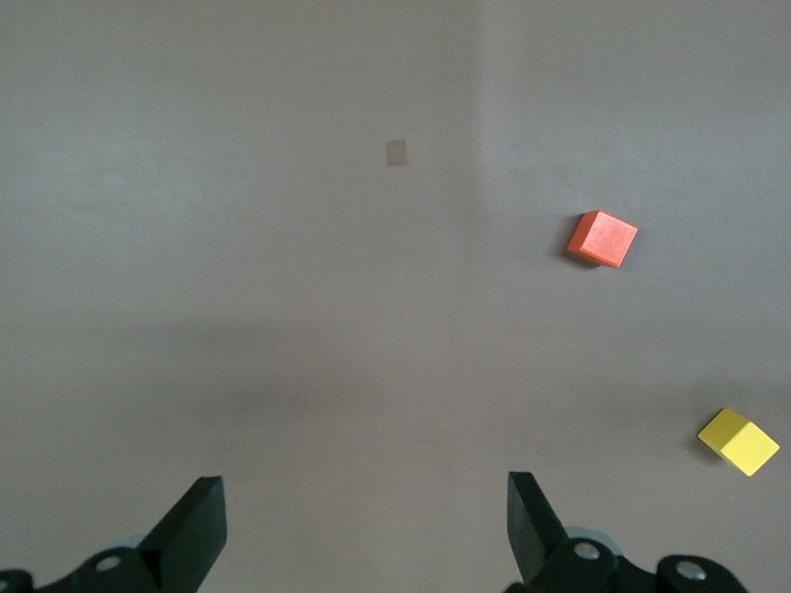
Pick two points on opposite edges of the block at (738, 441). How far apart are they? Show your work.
Actual span: about 5.1 cm
Opposite edges: (724, 458), (753, 424)
Span in the image = sqrt((753 - 724)^2 + (458 - 424)^2) = 45 px
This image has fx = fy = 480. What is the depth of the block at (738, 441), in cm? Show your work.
Distance = focal length * actual span / span in the image = 480 * 5.1 / 45 = 54.4 cm
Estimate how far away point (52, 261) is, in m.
0.593
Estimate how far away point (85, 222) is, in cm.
58.6
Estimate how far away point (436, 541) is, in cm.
62.6
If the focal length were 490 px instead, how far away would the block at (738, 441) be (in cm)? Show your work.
Distance = focal length * actual span / span in the image = 490 * 5.1 / 45 = 55.5 cm
